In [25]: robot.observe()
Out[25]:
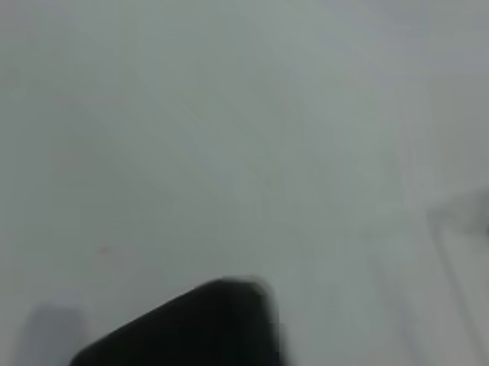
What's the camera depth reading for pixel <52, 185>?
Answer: Roughly 14.3 in
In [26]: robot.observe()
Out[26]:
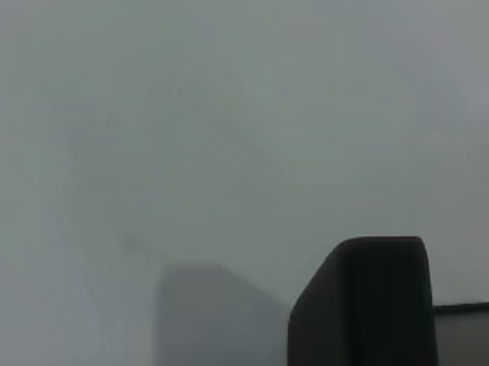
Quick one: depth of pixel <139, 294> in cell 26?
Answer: Roughly 11.0 in
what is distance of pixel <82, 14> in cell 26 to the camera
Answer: Roughly 12.0 in
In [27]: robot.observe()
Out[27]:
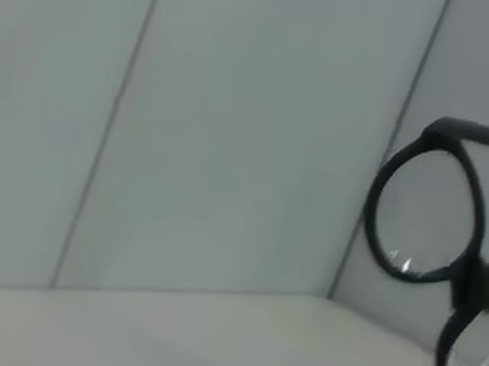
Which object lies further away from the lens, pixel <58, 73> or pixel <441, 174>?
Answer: Pixel <441, 174>
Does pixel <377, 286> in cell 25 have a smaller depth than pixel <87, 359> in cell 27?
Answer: Yep
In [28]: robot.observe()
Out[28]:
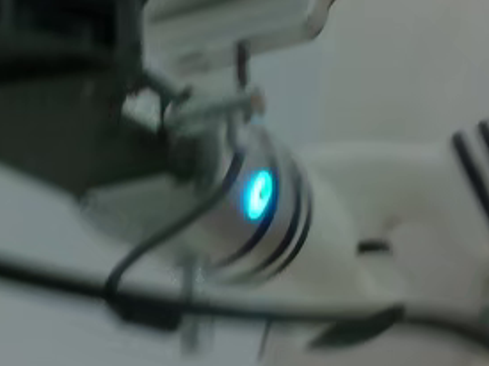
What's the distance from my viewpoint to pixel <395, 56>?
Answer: Roughly 72.5 in
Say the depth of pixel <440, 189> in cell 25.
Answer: Roughly 17.6 in
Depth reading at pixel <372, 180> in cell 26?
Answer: Roughly 11.9 in
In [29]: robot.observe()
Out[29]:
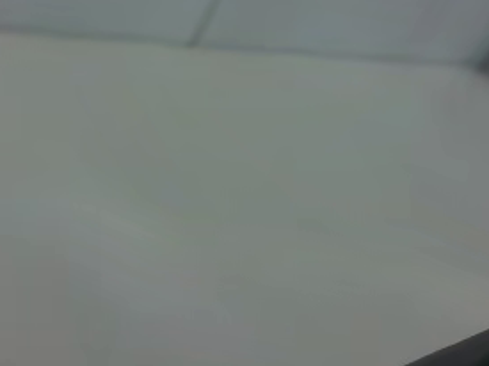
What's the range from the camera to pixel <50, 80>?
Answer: Roughly 18.9 in
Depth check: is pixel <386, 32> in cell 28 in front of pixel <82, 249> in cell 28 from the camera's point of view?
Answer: Nope
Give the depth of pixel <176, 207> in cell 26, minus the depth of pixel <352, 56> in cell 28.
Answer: -61.2 in
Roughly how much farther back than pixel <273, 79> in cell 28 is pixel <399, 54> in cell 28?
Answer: Roughly 41.6 in
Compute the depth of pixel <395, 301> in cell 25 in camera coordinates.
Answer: Roughly 16.1 in
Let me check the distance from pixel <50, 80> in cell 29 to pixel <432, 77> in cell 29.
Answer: Roughly 16.1 in
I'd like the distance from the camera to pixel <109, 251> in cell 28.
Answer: Roughly 31.0 in
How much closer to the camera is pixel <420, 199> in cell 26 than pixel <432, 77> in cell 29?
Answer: 20.3 in
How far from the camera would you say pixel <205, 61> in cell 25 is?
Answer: Roughly 16.6 in
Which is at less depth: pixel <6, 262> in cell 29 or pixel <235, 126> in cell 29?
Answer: Pixel <6, 262> in cell 29
